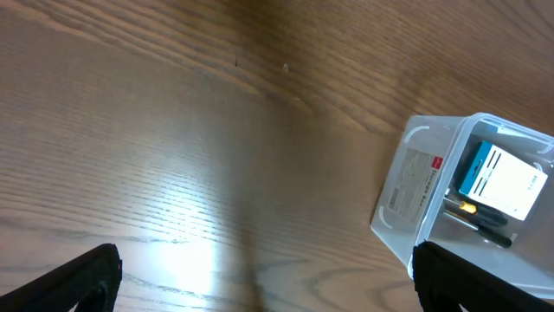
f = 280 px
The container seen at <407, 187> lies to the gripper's right.
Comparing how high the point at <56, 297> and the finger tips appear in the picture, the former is lower.
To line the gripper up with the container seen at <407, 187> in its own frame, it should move 14.9 cm to the right and 10.3 cm down.
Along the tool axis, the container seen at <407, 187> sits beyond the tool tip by 20.7 cm.
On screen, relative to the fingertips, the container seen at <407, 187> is higher.
